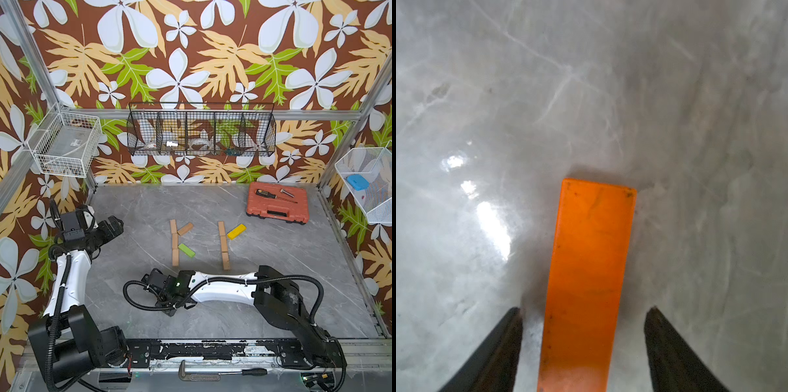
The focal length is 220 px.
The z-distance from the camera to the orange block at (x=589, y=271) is 8 centimeters.
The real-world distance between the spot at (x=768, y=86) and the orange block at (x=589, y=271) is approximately 11 centimeters.
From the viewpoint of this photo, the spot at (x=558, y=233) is 8 centimeters away.
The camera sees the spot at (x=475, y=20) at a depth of 8 centimeters.
